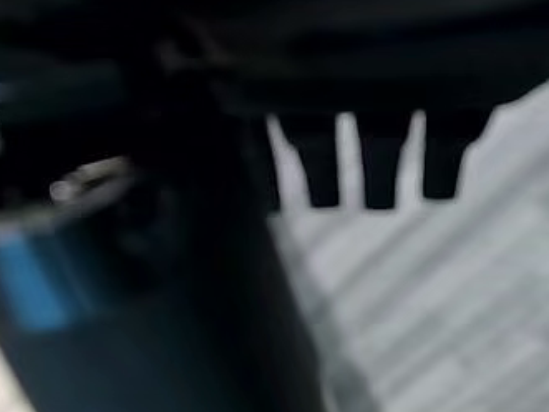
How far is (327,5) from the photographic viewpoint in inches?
1.97

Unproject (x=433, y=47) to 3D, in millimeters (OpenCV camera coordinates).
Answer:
(19, -19, 57)

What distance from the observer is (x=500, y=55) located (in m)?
0.06

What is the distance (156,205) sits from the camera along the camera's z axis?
0.06 metres

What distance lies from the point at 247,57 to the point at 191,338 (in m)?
0.03

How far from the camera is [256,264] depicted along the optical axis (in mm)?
65

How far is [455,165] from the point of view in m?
0.12

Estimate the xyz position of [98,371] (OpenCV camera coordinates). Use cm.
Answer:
(-1.8, 1.7, 5.7)

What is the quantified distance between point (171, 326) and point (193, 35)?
0.03 meters

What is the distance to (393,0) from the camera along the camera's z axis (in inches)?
1.93

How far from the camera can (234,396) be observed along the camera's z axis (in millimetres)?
63

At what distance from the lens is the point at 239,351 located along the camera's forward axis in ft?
0.20

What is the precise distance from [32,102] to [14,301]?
0.069ft

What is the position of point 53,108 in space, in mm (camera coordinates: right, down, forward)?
(-23, -11, 60)

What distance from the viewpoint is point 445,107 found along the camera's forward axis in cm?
7.2
